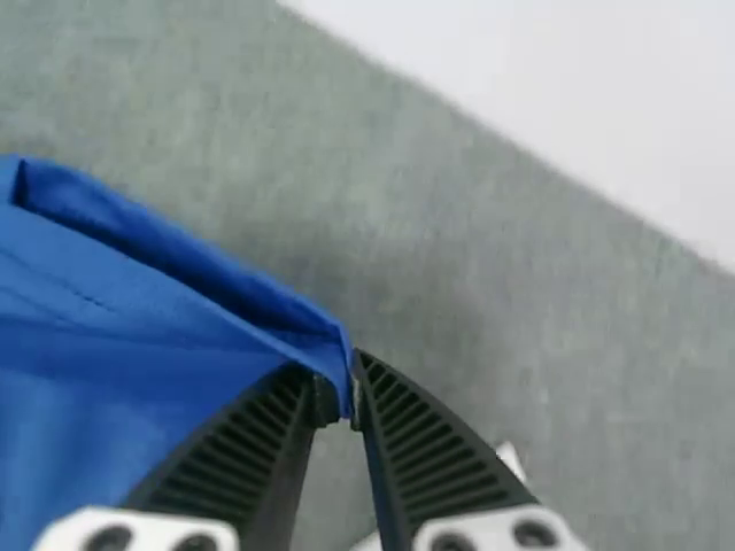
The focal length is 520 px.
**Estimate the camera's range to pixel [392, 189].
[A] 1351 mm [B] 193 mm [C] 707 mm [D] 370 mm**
D

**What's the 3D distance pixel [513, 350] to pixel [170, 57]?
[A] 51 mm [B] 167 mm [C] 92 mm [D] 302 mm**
D

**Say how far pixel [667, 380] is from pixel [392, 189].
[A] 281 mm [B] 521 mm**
A

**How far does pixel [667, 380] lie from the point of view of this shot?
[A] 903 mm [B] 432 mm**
B

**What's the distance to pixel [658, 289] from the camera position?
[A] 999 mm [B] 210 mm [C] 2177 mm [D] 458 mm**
D

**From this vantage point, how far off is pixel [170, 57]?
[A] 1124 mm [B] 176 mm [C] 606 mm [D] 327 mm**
D

